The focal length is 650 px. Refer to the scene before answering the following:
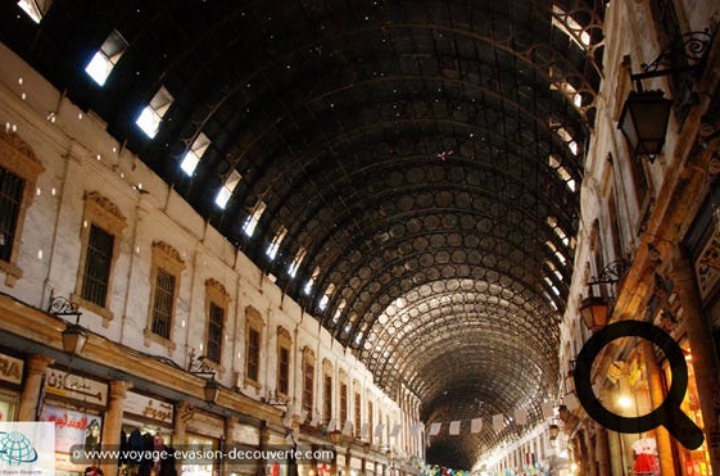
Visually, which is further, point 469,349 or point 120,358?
point 469,349

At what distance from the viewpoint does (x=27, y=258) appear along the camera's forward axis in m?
12.8

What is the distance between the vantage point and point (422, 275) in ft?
129

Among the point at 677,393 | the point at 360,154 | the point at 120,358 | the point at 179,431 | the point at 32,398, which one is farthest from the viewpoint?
the point at 360,154

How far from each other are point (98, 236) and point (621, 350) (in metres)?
13.0

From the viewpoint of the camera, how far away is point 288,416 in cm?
2591

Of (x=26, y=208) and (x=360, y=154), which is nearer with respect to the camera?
(x=26, y=208)

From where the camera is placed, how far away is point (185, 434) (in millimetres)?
17808

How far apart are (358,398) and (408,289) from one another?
723 centimetres

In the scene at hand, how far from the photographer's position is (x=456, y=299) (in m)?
44.3

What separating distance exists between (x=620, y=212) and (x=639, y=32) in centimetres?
473

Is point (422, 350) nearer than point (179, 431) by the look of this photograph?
No

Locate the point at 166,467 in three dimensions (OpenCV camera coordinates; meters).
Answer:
(-4.65, 5.51, 15.48)

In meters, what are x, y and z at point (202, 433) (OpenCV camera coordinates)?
(-4.65, 5.75, 19.01)

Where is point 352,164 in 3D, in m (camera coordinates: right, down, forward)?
(-0.32, -3.03, 26.81)

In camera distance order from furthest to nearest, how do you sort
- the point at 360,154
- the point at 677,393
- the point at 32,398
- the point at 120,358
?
the point at 360,154 > the point at 120,358 > the point at 32,398 > the point at 677,393

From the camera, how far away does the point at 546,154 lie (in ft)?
74.2

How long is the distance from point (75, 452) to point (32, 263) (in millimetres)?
3987

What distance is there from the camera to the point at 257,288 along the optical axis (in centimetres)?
2477

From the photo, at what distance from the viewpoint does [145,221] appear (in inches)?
676

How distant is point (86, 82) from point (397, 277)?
25.3 metres

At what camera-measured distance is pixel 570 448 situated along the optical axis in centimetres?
3510

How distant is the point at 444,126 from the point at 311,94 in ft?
20.8
